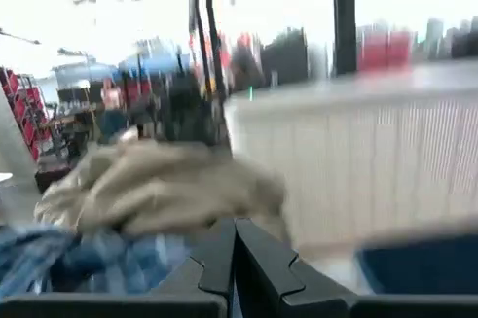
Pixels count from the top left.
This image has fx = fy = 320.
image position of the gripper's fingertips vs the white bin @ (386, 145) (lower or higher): lower
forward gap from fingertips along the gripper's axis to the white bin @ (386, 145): 0.30 meters
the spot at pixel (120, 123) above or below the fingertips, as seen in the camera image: above
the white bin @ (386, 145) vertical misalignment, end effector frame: 0.04 meters down
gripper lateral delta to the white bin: 0.22 meters right
